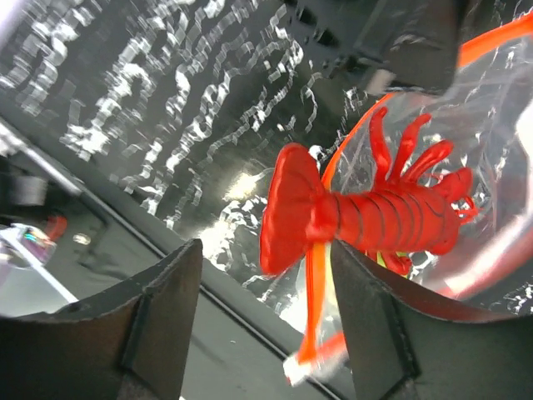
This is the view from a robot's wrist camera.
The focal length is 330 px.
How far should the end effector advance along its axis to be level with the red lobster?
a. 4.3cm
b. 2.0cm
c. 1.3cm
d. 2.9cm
a
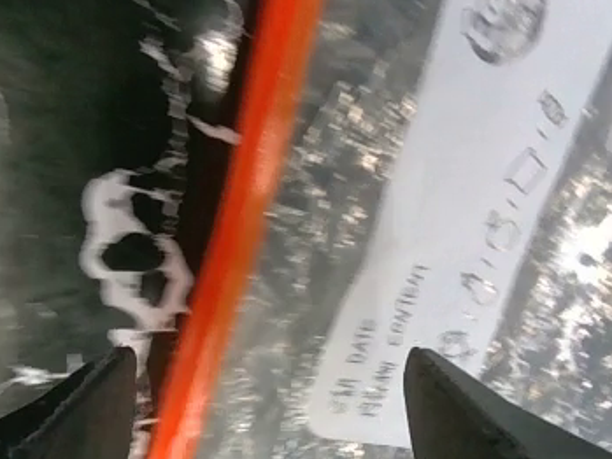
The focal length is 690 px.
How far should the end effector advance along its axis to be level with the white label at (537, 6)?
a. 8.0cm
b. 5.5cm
a
